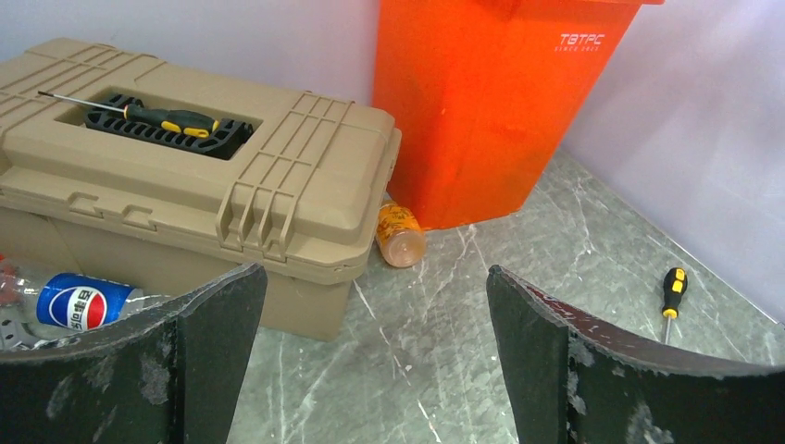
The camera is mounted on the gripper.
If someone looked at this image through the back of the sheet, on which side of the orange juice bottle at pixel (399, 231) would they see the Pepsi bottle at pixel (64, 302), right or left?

right

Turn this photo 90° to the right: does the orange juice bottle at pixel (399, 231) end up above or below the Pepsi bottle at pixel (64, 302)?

below

